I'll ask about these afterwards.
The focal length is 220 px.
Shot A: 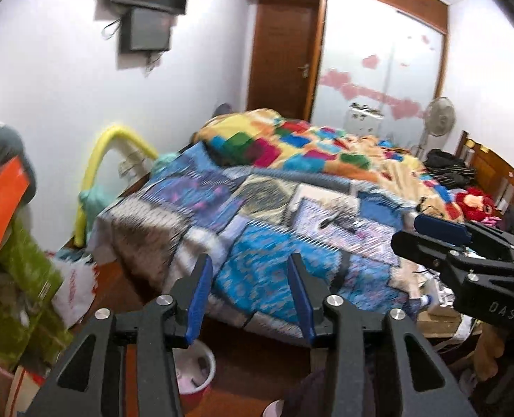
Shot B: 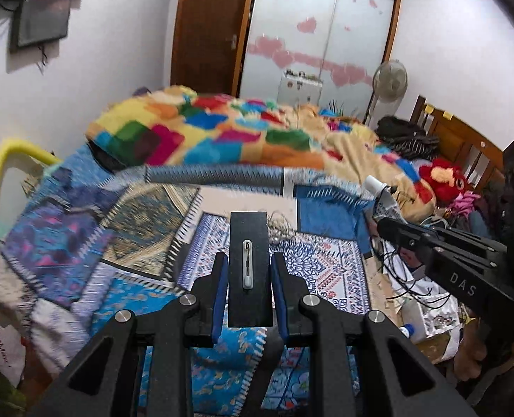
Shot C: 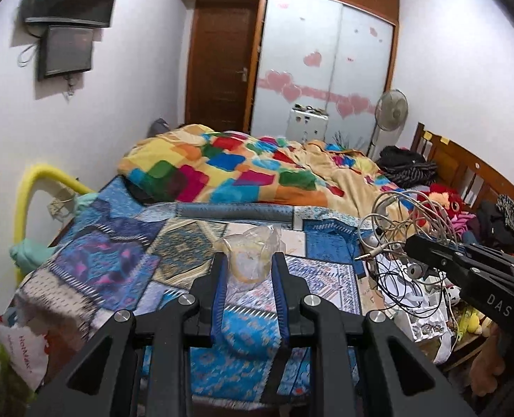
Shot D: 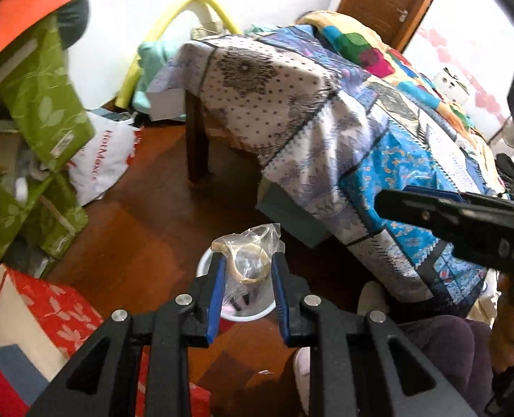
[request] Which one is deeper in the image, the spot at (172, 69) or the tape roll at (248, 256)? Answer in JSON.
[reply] {"result": "spot at (172, 69)"}
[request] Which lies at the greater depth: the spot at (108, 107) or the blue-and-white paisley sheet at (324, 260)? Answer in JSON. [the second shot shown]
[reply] {"result": "spot at (108, 107)"}
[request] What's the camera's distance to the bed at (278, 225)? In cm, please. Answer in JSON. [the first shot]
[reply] {"result_cm": 53.0}
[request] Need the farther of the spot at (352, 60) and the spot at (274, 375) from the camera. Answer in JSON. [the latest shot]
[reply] {"result": "spot at (352, 60)"}
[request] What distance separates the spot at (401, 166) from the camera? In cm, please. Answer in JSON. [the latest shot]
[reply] {"result_cm": 29.4}
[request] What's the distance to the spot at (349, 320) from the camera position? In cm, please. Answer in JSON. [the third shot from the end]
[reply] {"result_cm": 6.9}
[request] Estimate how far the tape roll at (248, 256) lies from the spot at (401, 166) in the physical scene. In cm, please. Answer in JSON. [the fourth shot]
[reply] {"result_cm": 31.4}
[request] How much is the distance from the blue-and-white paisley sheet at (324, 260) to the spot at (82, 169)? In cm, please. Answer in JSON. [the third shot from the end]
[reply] {"result_cm": 67.9}
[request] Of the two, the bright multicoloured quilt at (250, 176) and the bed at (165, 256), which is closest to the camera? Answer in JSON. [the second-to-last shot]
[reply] {"result": "bed"}
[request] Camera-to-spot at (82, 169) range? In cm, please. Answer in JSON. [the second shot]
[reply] {"result_cm": 47.9}
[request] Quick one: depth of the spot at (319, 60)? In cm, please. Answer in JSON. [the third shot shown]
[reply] {"result_cm": 168.1}
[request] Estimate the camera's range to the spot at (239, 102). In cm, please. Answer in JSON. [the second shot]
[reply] {"result_cm": 101.0}
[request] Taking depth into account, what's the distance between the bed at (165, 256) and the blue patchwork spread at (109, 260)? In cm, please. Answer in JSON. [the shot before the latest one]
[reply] {"result_cm": 13.4}
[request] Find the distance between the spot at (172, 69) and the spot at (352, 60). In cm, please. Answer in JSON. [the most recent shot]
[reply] {"result_cm": 61.2}
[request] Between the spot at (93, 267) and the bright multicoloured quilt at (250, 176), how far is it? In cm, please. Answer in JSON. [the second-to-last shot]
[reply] {"result_cm": 58.8}
